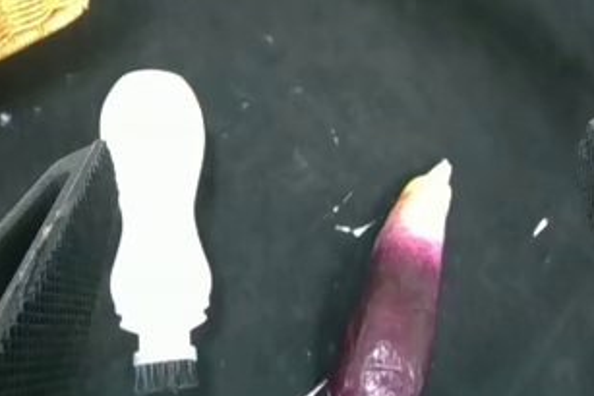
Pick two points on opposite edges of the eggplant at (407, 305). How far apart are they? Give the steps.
Real size ≈ 3.4 cm
Edges: (364, 291), (434, 315)
Apparent size = √((434 − 364)² + (315 − 291)²) = 74 px
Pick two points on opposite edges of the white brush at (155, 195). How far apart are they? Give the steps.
Real size ≈ 14.8 cm
Edges: (150, 70), (163, 388)
Apparent size = √((163 − 150)² + (388 − 70)²) = 318 px
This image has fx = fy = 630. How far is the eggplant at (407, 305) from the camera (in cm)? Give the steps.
Depth = focal length × real size / apparent size = 630 × 3.4 / 74 = 28.9 cm
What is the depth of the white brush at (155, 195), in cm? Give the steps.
Depth = focal length × real size / apparent size = 630 × 14.8 / 318 = 29.3 cm
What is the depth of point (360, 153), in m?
0.36
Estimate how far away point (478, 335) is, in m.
0.34
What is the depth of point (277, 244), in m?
0.32
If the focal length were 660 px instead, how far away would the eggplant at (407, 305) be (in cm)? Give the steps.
Depth = focal length × real size / apparent size = 660 × 3.4 / 74 = 30.3 cm
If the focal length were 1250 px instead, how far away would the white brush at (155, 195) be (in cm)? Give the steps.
Depth = focal length × real size / apparent size = 1250 × 14.8 / 318 = 58.2 cm
